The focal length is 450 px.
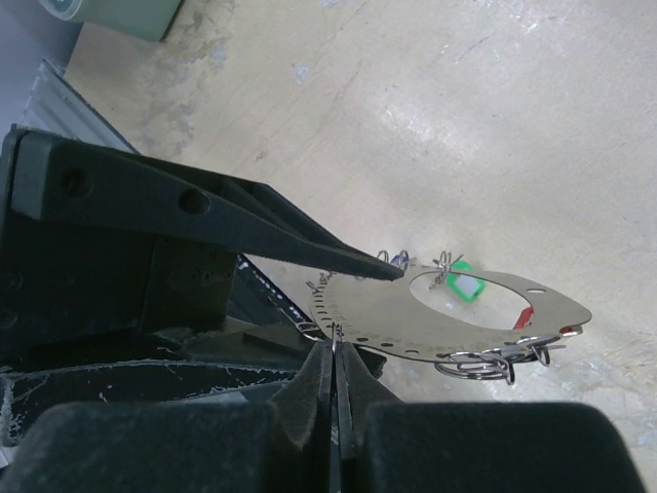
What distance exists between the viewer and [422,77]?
1.211 feet

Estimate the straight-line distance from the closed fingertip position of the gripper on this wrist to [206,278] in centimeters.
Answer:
6.1

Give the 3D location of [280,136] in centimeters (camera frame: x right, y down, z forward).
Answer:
(-4.6, -10.8, 43.8)

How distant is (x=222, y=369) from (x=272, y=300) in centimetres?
29.6

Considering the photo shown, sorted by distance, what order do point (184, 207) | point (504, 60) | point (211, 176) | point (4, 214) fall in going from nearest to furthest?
point (4, 214) < point (184, 207) < point (211, 176) < point (504, 60)

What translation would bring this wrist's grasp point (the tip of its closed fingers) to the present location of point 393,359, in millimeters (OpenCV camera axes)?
(55, 71, 239)

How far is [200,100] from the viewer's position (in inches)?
19.18

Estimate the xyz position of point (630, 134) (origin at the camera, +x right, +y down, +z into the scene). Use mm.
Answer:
(208, -77, 300)

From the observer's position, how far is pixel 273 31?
440mm

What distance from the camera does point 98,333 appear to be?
147 millimetres

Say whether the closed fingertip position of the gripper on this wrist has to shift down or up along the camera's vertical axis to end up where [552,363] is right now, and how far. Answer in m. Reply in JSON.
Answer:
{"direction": "down", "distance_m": 0.059}

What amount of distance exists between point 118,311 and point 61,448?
12.9 cm

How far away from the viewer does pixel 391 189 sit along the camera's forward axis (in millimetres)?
384

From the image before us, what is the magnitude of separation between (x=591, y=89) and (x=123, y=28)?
440 mm

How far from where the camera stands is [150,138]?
52.6cm

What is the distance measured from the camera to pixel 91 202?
0.393ft

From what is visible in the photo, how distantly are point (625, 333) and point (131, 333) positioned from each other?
0.31m

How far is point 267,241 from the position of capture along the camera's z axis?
0.15 m

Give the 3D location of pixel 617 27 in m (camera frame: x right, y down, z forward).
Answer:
(0.200, -0.152, 0.302)

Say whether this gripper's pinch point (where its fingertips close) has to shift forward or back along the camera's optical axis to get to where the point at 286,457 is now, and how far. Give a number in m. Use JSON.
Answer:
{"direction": "back", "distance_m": 0.105}

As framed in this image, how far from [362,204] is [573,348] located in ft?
0.66

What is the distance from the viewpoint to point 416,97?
372mm

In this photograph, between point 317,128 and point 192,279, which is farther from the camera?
point 317,128

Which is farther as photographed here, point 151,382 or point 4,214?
point 151,382

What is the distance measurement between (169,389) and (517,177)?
0.29 m

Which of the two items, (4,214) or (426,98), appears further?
(426,98)

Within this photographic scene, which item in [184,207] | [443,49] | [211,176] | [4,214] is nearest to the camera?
[4,214]
